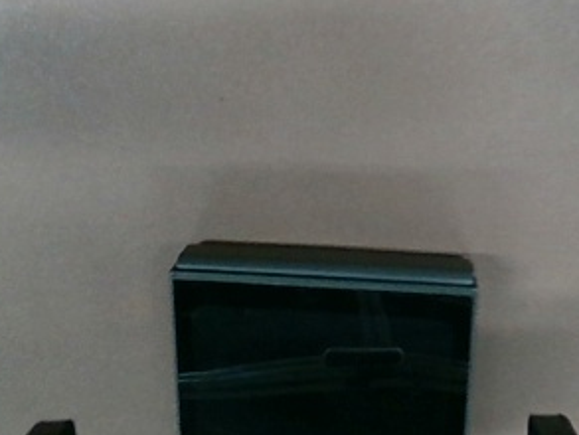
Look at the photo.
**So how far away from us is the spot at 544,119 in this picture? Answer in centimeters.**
17.3

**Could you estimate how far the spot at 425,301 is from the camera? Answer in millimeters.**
173

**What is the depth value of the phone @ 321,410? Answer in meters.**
0.186

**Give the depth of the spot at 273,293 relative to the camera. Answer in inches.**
7.0

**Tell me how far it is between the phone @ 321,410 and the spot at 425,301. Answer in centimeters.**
3.7

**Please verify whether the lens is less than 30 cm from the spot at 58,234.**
Yes

